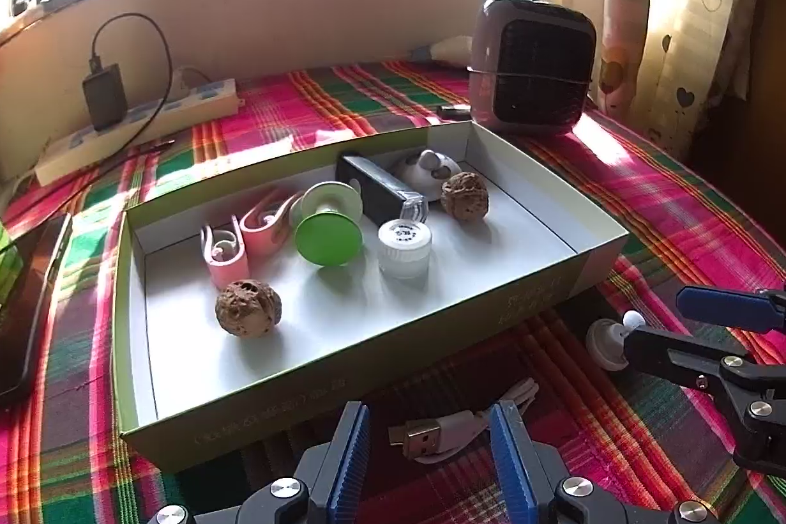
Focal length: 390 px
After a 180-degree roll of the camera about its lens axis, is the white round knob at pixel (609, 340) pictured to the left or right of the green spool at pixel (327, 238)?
left

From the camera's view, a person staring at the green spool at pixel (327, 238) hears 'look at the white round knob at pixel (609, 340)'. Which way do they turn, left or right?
right

